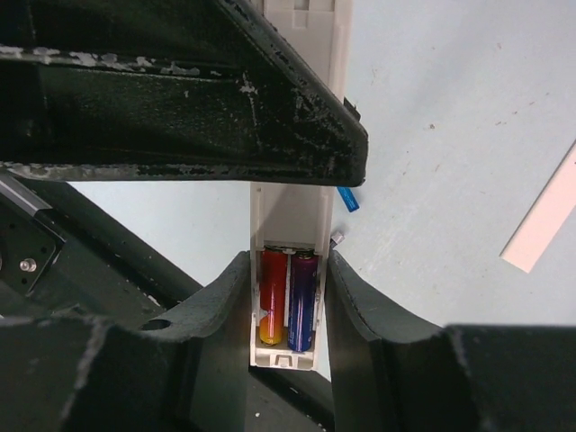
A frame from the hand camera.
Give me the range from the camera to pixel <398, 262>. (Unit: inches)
roughly 13 inches
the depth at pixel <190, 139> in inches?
roughly 3 inches
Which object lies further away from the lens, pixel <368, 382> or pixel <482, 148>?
pixel <482, 148>
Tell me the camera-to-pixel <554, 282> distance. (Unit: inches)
roughly 12 inches
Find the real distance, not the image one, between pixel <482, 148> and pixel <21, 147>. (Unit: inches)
roughly 13 inches
